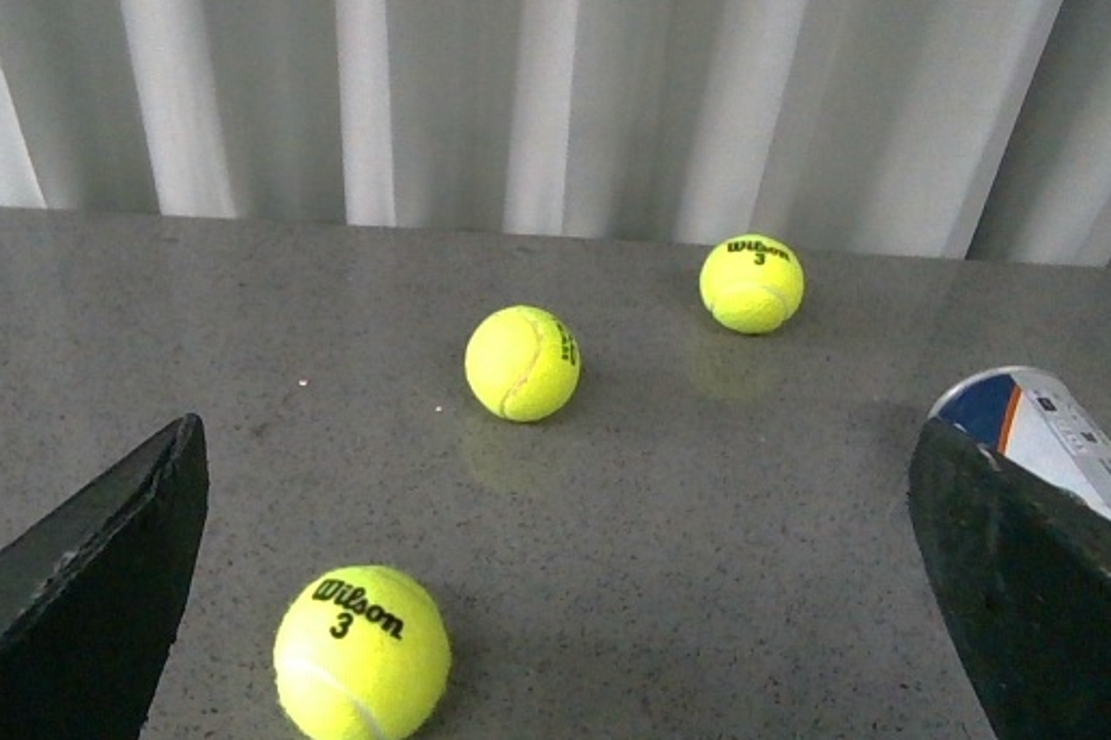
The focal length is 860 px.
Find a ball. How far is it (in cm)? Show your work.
Location: (360, 648)
Opposite edges: (274, 659), (451, 659)
Span in the image = 451 - 274 = 177 px
Real span ≈ 6.7 cm
Distance = focal length × real span / span in the image = 860 × 6.7 / 177 = 32.6 cm
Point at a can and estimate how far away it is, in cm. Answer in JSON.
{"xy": [1017, 411], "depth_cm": 40.7}
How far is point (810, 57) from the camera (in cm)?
62.5
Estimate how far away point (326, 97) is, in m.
0.669
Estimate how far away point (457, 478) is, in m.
0.466
